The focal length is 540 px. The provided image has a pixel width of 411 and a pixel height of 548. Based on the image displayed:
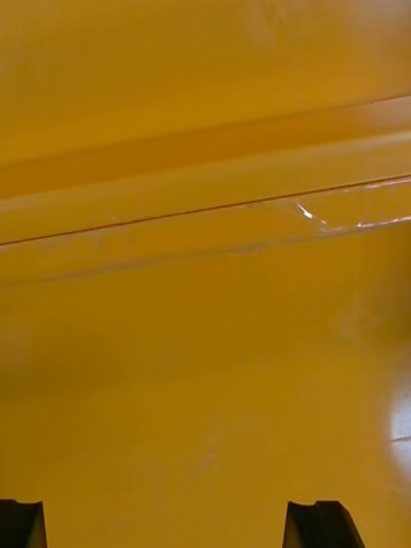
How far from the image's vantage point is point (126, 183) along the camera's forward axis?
176 mm

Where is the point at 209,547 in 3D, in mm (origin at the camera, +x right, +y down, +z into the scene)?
(2, 158, 313)

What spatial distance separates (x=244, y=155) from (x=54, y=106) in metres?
0.097

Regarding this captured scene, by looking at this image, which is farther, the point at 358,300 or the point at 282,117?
the point at 358,300

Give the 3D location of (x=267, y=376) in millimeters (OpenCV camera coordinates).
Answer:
(31, 52, 276)

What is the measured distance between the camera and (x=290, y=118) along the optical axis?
231 mm

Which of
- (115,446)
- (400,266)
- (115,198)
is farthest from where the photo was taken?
(115,446)

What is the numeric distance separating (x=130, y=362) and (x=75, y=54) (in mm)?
147

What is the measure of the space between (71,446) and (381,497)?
0.568 ft

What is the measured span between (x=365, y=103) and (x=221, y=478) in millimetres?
204

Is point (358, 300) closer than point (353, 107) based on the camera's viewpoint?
No

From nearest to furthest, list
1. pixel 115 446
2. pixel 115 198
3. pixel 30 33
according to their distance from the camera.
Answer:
1. pixel 115 198
2. pixel 30 33
3. pixel 115 446

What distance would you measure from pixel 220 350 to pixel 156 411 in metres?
0.048

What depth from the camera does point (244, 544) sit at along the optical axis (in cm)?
31.3

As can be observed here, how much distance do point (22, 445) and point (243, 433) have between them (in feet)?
0.389

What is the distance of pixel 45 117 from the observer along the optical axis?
22.6cm

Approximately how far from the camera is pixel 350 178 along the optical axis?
0.581 ft

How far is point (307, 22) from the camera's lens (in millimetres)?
219

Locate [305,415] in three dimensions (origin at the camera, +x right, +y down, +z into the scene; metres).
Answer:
(0.052, 0.074, 0.285)

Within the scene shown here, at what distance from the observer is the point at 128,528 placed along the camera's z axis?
0.306 m

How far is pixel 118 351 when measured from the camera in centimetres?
26.7

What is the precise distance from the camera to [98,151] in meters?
0.231

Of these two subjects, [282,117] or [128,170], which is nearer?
[128,170]
